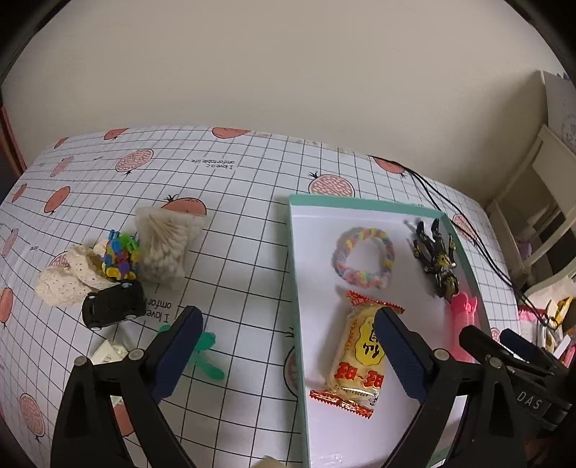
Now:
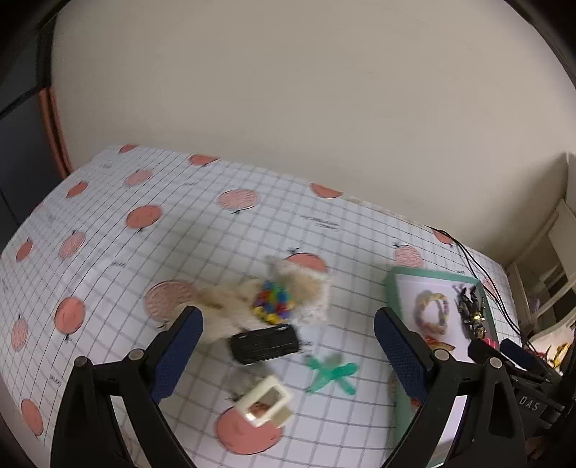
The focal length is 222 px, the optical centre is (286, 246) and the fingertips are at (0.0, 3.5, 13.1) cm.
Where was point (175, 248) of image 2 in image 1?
[71, 220]
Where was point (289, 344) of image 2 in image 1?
[128, 303]
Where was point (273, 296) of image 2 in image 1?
[110, 245]
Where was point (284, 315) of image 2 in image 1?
[124, 267]
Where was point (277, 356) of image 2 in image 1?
[123, 320]
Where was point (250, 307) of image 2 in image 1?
[92, 262]
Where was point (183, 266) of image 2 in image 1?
[73, 235]
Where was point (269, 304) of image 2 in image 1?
[108, 257]
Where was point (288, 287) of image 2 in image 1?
[139, 235]
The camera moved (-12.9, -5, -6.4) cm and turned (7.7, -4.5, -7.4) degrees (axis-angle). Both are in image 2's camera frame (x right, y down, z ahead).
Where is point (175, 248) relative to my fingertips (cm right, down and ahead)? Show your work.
In image 1: (71, 220)
Lens distortion: too large to triangulate
Depth by eye ≈ 30.0 cm
Right of the camera ≈ -16.5 cm
Down from the camera ≈ 0.2 cm
Offset = (right, down, depth) - fingertips = (-16.5, 0.2, 30.0) - (0.0, 3.5, 13.1) = (-16.5, -3.3, 16.9) cm
Between the fingers? no
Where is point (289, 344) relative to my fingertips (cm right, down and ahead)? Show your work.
In image 1: (128, 303)
Lens distortion: too large to triangulate
Depth by eye ≈ 21.4 cm
Right of the camera ≈ 0.3 cm
Down from the camera ≈ 10.2 cm
Offset = (right, down, depth) - fingertips = (0.3, 10.2, 21.4) - (0.0, 3.5, 13.1) = (0.3, 6.7, 8.3) cm
Between the fingers? no
